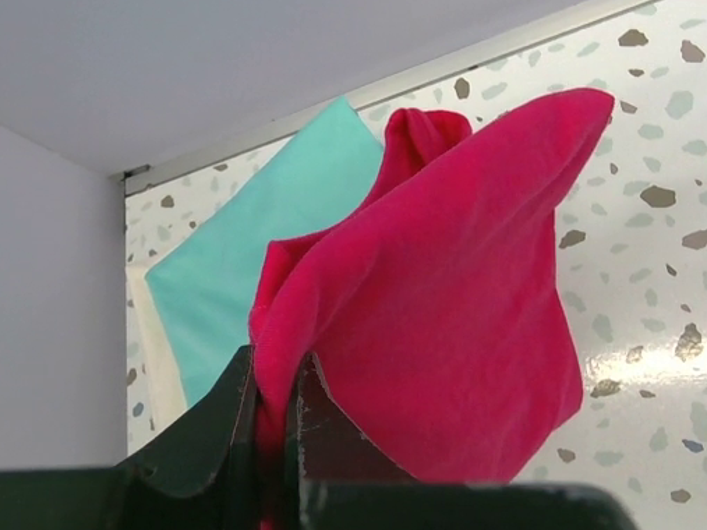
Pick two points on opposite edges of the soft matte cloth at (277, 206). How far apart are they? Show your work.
Actual size ≈ 24.2 cm
Endpoints: (168, 343), (354, 112)
Size in the image = √((354 - 168)² + (343 - 112)²) = 297 px
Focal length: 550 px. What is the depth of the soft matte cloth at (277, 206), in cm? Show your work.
Depth = focal length · actual size / size in the image = 550 · 24.2 / 297 = 44.8 cm
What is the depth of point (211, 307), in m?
0.446
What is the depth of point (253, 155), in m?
0.547
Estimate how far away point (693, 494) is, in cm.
33.0
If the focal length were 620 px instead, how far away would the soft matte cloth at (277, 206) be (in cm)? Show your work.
Depth = focal length · actual size / size in the image = 620 · 24.2 / 297 = 50.5 cm
